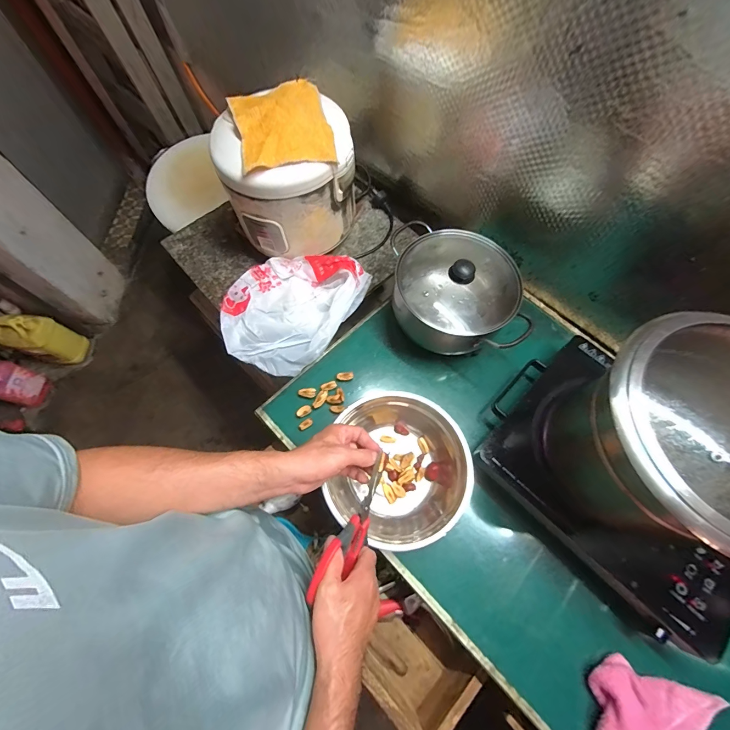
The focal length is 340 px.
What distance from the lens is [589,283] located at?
2.133 ft

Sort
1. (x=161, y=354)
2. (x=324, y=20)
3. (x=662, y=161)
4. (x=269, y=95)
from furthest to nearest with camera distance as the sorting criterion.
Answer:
(x=161, y=354)
(x=324, y=20)
(x=269, y=95)
(x=662, y=161)

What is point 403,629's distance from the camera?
64.9 cm

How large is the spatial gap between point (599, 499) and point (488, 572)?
202 mm

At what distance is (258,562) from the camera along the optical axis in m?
0.349

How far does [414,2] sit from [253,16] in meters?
0.803

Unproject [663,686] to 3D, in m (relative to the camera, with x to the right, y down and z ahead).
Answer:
(0.429, 0.462, 0.485)

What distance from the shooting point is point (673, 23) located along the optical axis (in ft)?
1.200

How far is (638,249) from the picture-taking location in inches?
21.61

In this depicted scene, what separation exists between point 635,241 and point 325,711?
73.8 cm

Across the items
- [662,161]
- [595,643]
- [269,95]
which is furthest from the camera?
[269,95]

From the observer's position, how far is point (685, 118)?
0.408 metres

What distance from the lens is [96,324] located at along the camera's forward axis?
157.6 centimetres

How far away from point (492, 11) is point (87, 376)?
1939 millimetres

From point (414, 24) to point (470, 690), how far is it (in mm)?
1076

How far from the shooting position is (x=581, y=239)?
60.3cm

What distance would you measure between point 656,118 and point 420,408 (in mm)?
492

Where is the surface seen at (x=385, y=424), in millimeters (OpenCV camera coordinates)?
(36, 108, 609)

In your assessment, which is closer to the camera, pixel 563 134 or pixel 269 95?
pixel 563 134

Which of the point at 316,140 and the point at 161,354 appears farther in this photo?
the point at 161,354

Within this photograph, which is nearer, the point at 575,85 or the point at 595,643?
the point at 575,85

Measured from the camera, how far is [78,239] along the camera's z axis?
147.0 centimetres

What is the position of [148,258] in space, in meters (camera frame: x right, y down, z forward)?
(-1.099, -0.542, 1.711)
